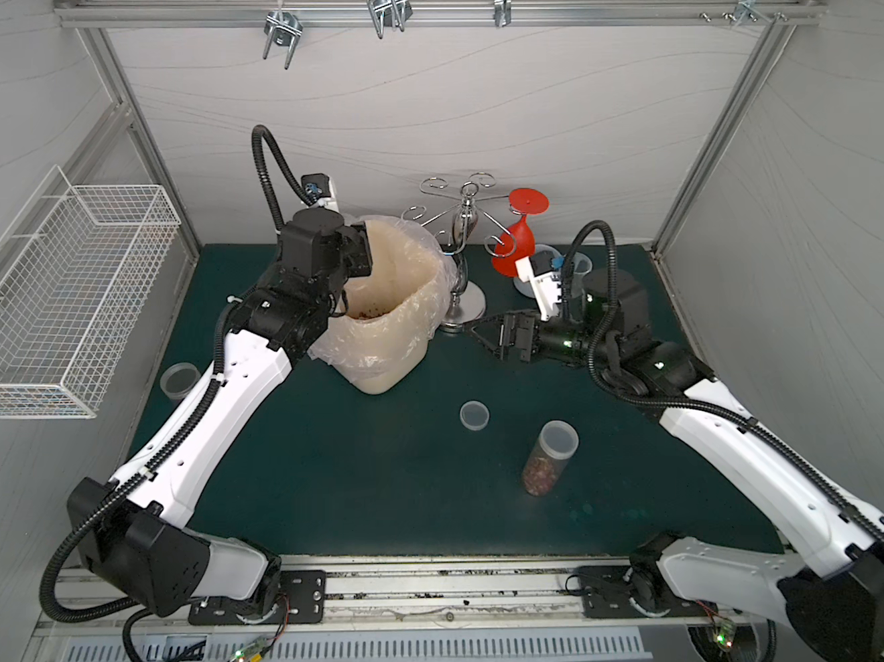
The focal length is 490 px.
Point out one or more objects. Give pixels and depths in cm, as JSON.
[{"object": "clear plastic jar lid", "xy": [474, 416], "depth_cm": 94.7}, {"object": "jar with flowers right side", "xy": [558, 440], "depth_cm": 74.1}, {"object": "metal hook right end", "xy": [747, 2], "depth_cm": 78.0}, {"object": "aluminium top rail", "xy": [66, 13], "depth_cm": 79.0}, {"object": "white wire basket", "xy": [45, 324], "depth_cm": 69.8}]
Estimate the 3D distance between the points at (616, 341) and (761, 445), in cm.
16.2
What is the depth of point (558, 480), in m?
0.824
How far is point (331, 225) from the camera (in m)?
0.537
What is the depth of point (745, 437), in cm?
47.1
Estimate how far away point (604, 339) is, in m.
0.566
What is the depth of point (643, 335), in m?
0.568
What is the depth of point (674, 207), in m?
1.168
